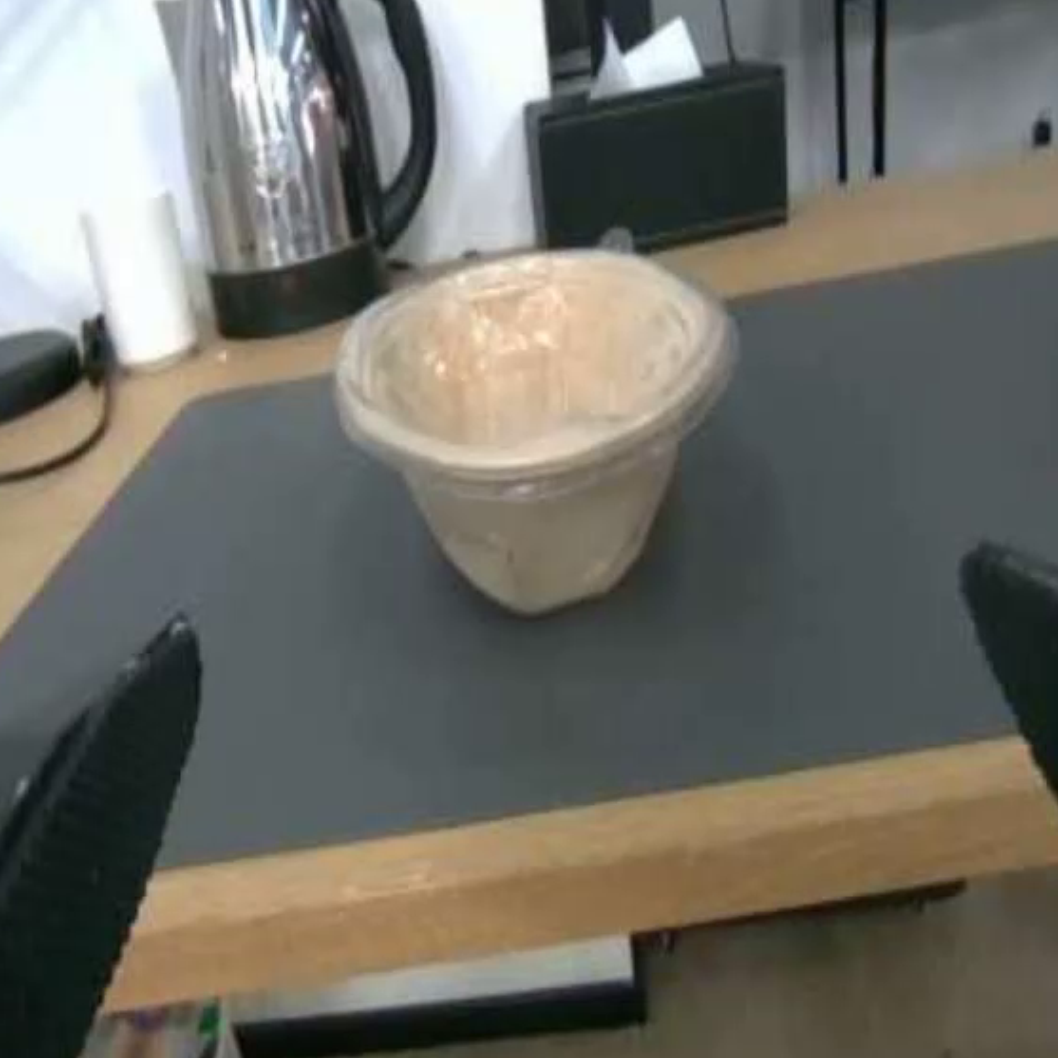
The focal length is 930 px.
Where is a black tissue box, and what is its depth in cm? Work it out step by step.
Pixel: (680, 162)
Opposite edges: (533, 186), (785, 138)
Size in the image = sqrt((785 - 533)**2 + (186 - 138)**2) = 257 px
True size ~ 20.0 cm
Depth = focal length * true size / size in the image = 930 * 20.0 / 257 = 72.4 cm
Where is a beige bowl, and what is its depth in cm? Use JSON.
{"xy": [534, 390], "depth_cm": 41.0}
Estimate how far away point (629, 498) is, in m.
0.287
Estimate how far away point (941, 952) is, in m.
1.164
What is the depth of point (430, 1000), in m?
1.166
